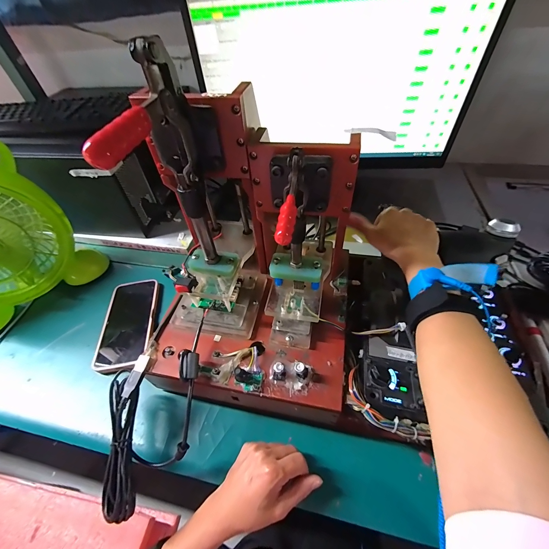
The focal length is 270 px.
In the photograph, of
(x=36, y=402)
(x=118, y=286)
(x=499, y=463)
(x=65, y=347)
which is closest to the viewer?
(x=499, y=463)

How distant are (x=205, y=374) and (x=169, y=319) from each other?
98mm

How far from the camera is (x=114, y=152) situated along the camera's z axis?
158 mm

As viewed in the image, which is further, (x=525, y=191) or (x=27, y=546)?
(x=525, y=191)

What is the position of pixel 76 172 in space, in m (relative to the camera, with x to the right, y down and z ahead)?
(-0.355, -0.183, 0.478)

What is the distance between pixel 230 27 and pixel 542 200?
2.401 ft

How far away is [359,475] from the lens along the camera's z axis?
0.30 meters

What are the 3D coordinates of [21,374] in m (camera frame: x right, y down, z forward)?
(-0.393, 0.155, 0.413)

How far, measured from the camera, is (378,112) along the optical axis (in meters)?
0.53

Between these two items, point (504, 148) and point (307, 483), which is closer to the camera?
point (307, 483)

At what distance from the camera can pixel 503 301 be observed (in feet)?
1.23

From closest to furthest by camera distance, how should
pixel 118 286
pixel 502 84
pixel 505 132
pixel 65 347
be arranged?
1. pixel 65 347
2. pixel 118 286
3. pixel 502 84
4. pixel 505 132

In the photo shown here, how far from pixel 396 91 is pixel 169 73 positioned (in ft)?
1.53

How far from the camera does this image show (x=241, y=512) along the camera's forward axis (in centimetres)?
26.5

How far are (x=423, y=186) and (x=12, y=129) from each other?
2.995 ft

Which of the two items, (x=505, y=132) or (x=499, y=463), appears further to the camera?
(x=505, y=132)

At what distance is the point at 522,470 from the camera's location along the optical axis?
0.477ft

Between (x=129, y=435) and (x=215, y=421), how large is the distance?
4.01 inches

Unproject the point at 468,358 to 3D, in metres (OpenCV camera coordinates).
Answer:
(0.141, 0.061, 0.193)

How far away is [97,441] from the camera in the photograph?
0.35 m

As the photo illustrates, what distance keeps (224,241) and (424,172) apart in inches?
23.26

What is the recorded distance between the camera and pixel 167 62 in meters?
0.20

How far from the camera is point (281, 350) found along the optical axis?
332 millimetres
